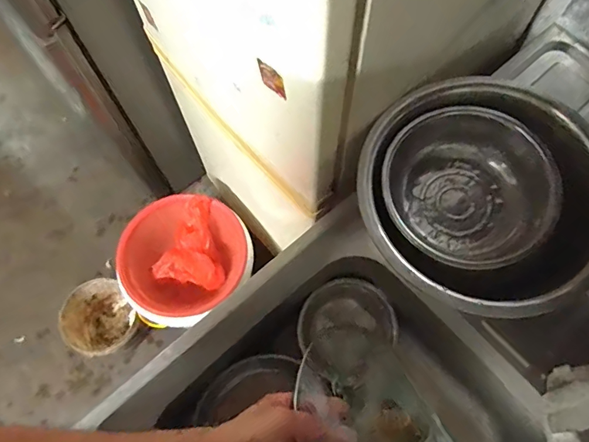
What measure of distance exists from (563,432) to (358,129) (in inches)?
19.03

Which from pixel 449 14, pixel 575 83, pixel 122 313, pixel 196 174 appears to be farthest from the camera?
pixel 196 174

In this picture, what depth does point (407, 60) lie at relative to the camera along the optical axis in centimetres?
56.0

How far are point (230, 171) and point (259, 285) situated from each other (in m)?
0.653

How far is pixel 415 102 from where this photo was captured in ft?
2.098

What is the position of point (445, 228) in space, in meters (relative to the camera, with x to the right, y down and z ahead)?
(0.234, 0.011, 0.690)

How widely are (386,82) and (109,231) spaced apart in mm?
1278

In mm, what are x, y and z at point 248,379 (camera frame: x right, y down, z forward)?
(-70, 242, 692)

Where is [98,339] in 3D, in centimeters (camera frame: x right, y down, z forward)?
(-60.3, 36.4, 141.9)

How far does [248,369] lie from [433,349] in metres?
0.337

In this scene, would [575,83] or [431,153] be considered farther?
[575,83]

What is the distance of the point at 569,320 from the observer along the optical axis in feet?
2.072

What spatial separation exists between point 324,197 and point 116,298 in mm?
991

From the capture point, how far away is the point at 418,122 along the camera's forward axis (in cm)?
65.0

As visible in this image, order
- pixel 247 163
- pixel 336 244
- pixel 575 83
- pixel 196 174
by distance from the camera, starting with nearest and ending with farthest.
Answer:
pixel 336 244 → pixel 575 83 → pixel 247 163 → pixel 196 174

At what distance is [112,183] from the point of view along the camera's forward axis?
1600 mm

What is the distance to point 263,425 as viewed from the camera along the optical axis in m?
0.448

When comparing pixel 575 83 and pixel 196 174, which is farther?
pixel 196 174

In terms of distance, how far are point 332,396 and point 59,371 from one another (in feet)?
3.835

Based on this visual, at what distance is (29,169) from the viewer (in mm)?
1767

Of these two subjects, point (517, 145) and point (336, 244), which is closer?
point (517, 145)

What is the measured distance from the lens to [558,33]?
31.69 inches

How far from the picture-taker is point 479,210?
71.5cm
